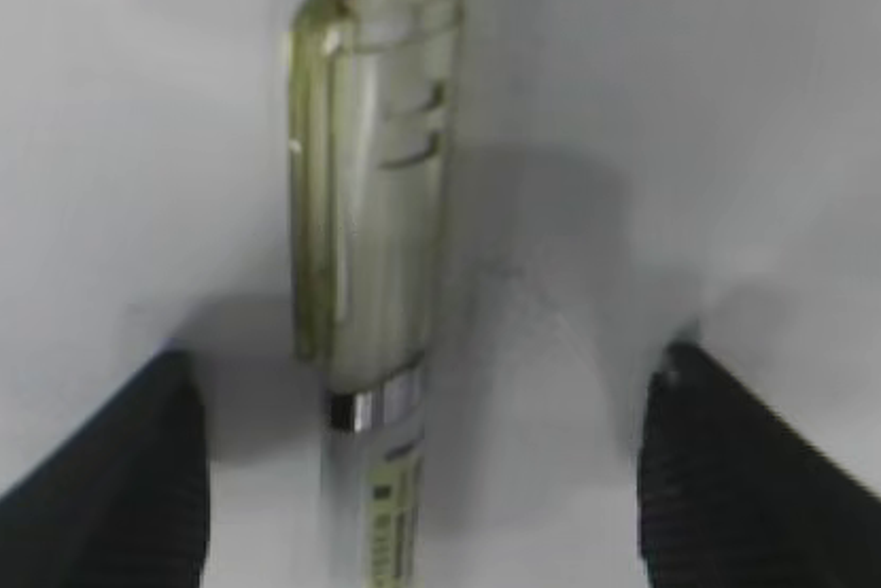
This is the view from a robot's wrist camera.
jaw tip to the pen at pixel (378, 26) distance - 5.0 centimetres
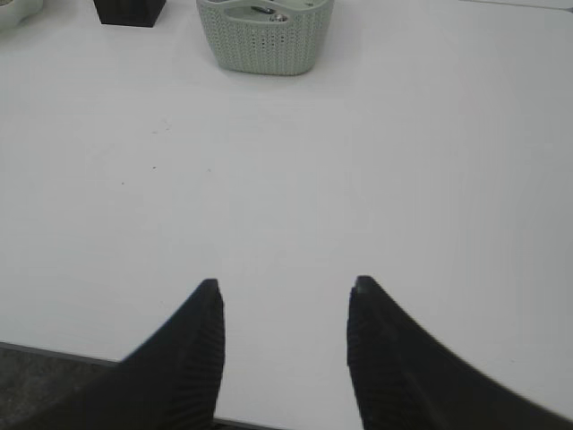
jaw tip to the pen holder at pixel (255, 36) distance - 41.0 centimetres
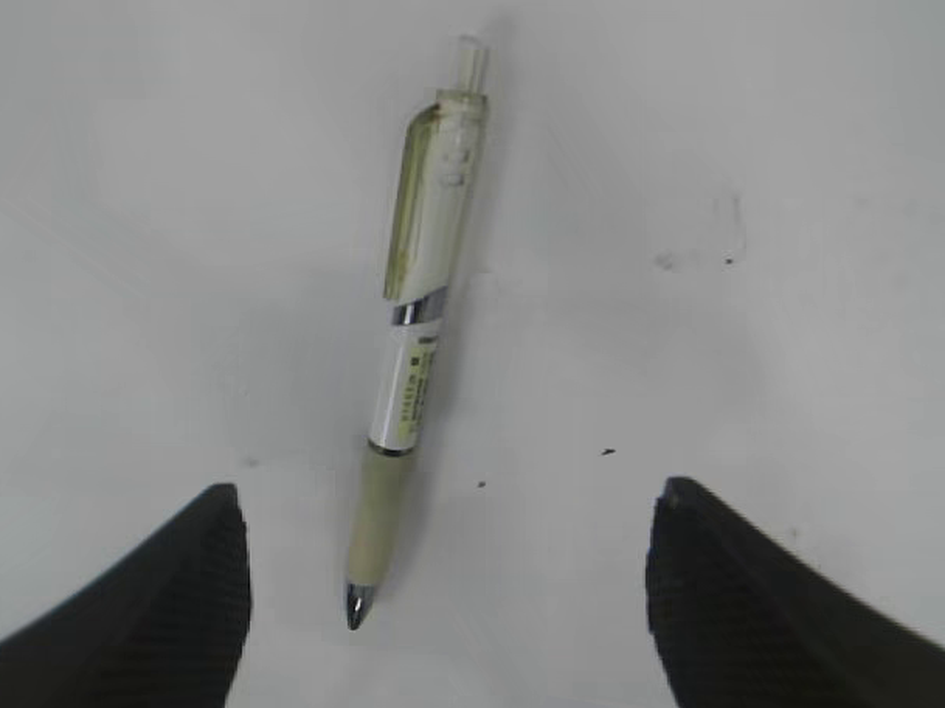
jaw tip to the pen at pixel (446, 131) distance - 8.1 centimetres
